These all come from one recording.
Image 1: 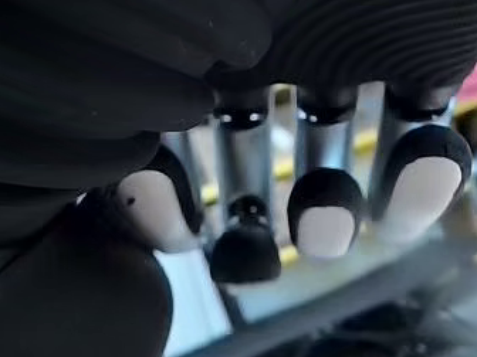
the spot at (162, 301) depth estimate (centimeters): 10.3
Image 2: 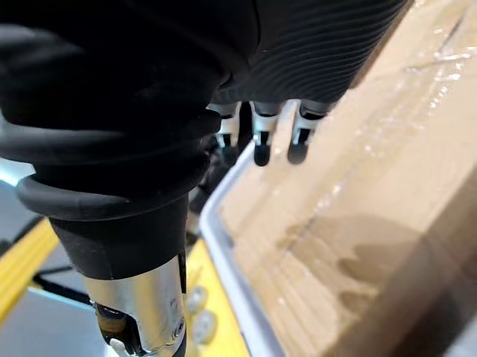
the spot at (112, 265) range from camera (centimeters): 6.3
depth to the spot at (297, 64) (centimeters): 7.3
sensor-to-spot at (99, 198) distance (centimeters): 5.0
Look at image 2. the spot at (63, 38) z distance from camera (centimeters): 3.7
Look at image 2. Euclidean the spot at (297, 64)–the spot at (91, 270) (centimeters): 8.8
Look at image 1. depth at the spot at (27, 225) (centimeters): 8.9
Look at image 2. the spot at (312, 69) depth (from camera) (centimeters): 7.5
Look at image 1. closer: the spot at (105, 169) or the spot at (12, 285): spot at (105, 169)
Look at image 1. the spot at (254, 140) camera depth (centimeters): 12.0
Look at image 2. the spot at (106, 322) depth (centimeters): 7.3
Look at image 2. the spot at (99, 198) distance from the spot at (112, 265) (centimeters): 2.4
